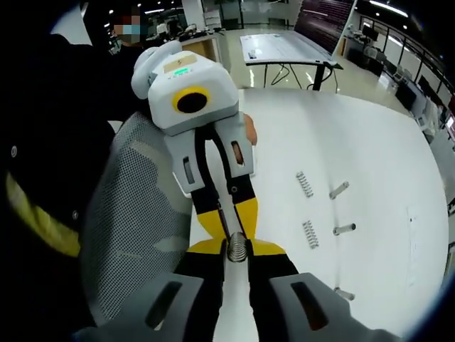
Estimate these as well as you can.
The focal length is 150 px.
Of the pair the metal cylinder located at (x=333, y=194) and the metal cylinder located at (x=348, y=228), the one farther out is the metal cylinder located at (x=333, y=194).
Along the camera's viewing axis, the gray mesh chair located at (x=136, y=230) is 18.9 cm out.
